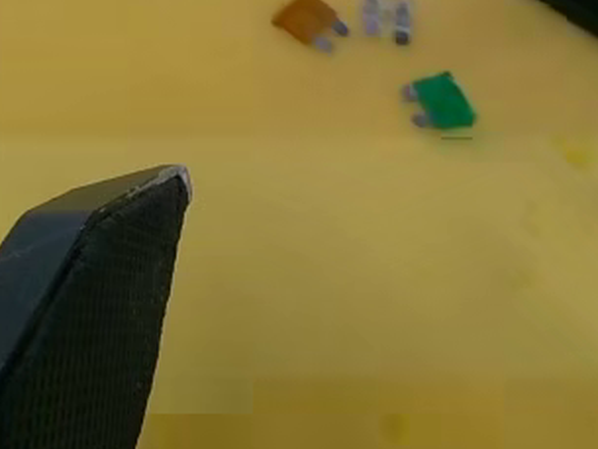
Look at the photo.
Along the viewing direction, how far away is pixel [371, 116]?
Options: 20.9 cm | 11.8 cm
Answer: 20.9 cm
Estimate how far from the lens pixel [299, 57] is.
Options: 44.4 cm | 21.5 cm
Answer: 21.5 cm
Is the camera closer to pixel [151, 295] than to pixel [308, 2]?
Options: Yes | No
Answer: Yes
